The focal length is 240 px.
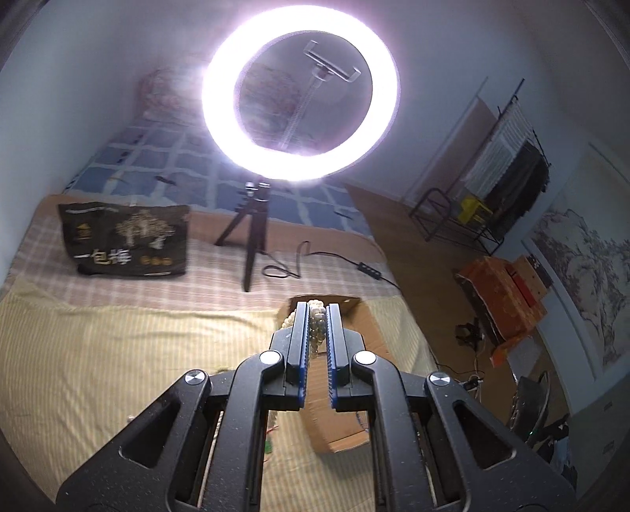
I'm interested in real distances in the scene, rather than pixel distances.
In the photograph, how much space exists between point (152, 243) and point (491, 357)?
179.4cm

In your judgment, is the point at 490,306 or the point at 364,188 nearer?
the point at 490,306

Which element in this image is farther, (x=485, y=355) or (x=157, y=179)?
(x=485, y=355)

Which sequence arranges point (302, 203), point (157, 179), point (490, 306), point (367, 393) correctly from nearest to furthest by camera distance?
1. point (367, 393)
2. point (157, 179)
3. point (302, 203)
4. point (490, 306)

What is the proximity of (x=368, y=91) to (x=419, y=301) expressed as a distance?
1239 mm

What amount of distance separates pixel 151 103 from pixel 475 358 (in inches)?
82.40

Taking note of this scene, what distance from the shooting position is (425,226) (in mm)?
2064

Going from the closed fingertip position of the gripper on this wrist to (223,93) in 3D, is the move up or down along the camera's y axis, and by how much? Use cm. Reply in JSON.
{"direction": "up", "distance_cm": 21.1}

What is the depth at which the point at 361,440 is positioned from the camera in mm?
273

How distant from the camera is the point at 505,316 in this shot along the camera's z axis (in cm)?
123.3

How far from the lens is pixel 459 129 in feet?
5.765

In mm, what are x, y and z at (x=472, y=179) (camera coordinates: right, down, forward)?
(1318, -583, 1678)

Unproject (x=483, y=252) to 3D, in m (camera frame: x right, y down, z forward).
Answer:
(2.150, 0.055, 2.581)

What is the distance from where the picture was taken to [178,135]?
76.8 cm

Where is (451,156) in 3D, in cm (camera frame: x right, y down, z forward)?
(132.3, -89.6, 197.4)

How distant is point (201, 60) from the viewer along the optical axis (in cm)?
67.4

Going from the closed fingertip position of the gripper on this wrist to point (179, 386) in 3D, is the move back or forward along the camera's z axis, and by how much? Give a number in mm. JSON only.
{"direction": "back", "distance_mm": 74}

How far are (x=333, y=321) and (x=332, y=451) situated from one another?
26.7 cm

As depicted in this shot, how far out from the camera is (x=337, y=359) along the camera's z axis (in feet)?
0.257

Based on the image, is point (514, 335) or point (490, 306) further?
point (490, 306)

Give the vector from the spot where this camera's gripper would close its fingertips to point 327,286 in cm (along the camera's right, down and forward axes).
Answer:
(2.6, 5.1, 41.5)

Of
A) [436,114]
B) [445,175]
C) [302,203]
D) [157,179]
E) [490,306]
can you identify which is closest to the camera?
[157,179]

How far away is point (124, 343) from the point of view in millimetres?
259

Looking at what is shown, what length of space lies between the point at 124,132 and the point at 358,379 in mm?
1078

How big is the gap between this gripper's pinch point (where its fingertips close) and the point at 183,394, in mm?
86

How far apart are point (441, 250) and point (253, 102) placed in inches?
72.04

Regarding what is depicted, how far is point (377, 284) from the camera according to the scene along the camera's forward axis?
0.627 metres
